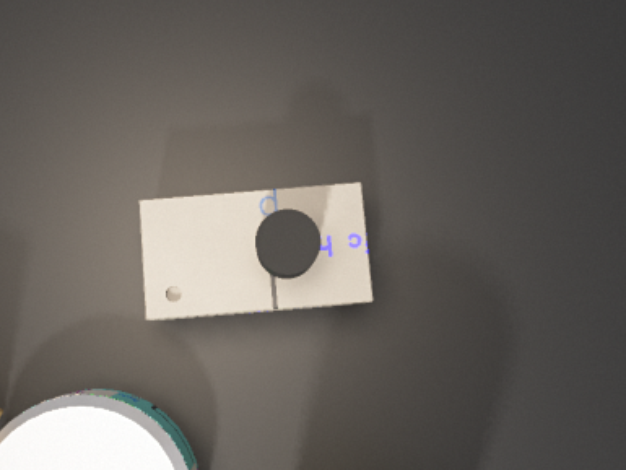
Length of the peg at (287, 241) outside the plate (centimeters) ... 2.6
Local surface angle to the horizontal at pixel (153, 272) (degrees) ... 1
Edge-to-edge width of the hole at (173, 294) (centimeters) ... 0.6
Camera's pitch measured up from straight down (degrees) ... 7
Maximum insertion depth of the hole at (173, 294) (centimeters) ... 0.3
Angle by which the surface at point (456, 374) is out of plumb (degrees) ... 90
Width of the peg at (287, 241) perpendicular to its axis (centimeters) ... 2.3
